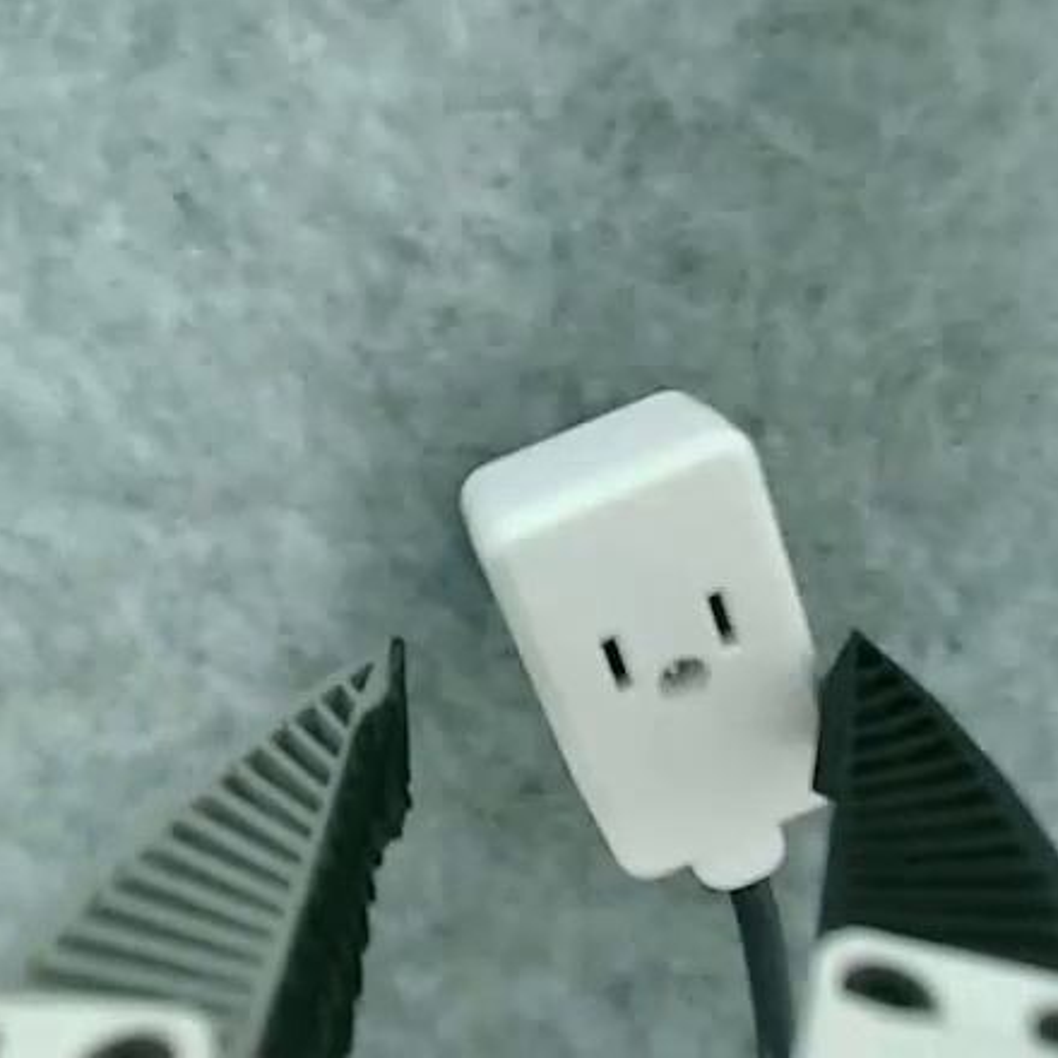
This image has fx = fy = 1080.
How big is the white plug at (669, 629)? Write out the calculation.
Actual span ≈ 5.5 cm
Edges: (583, 423), (771, 871)
Span in the image = √((771 − 583)² + (871 − 423)²) = 486 px
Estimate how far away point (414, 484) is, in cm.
12.7
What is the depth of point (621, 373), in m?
0.128
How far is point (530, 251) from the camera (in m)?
0.124
